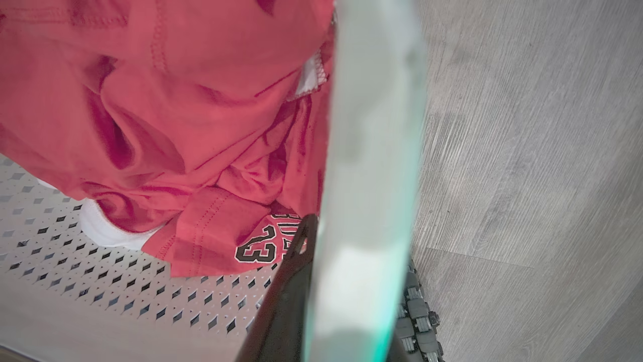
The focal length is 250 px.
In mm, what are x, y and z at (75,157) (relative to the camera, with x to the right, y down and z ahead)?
(-148, -14, 146)

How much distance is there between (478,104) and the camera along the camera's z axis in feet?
1.147

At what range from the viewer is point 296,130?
16.9 cm

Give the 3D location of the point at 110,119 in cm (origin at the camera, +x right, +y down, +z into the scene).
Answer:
(-12.1, -3.6, 14.1)

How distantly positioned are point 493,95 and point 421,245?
251 millimetres

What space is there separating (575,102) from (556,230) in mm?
194

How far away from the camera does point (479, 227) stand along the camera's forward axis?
15.50 inches

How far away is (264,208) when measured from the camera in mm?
194

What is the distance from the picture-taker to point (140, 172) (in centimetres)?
15.1

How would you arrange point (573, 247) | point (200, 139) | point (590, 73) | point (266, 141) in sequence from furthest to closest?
point (573, 247), point (590, 73), point (266, 141), point (200, 139)

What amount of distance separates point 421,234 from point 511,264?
0.159m

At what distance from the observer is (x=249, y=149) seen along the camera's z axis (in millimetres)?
165

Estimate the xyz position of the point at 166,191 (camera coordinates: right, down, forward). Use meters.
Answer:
(-0.111, 0.008, 0.179)

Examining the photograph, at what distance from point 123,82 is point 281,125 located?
0.283 ft

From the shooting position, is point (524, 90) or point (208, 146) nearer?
point (208, 146)

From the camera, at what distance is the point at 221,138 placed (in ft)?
0.459

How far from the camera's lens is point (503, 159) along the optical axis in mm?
363

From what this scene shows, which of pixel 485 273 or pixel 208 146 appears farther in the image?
pixel 485 273

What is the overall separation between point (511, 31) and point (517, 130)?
13.4cm

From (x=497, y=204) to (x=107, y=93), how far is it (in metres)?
0.471

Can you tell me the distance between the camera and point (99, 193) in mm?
174

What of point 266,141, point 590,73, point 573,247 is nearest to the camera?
point 266,141

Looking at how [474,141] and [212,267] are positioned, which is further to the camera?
[474,141]
